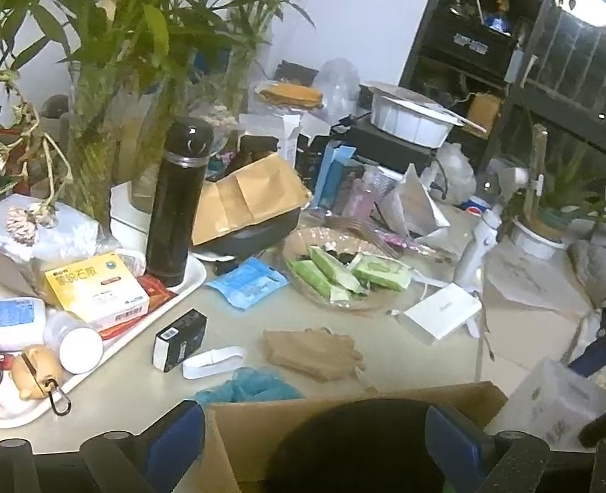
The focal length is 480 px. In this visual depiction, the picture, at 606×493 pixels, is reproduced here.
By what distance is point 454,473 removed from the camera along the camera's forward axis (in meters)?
0.106

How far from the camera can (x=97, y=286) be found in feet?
1.858

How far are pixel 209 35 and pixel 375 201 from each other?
521 mm

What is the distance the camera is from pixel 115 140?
0.636m

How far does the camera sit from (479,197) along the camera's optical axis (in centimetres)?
149.9

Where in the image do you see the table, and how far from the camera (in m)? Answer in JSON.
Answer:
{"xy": [255, 336], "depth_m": 0.640}

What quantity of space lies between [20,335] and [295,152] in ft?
2.368

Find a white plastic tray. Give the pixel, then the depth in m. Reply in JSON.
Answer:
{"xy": [21, 405], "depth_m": 0.403}

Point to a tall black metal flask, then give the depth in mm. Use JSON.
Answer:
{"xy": [178, 205], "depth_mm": 626}

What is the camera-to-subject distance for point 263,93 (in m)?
1.159

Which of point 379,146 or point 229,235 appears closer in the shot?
point 229,235

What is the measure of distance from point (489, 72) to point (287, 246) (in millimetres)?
1086

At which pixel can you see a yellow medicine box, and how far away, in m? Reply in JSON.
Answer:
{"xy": [97, 287], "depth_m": 0.564}

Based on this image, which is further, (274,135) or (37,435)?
(274,135)

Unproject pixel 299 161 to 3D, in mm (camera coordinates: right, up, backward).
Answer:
(-8, 190, -1045)

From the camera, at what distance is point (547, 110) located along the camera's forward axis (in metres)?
2.052

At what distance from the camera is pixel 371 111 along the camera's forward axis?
1214 millimetres

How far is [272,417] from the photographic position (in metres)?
0.311

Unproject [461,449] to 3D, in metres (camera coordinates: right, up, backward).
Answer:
(0.039, -0.049, -0.103)

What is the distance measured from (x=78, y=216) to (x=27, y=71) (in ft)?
2.201

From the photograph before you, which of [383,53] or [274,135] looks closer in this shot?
[274,135]
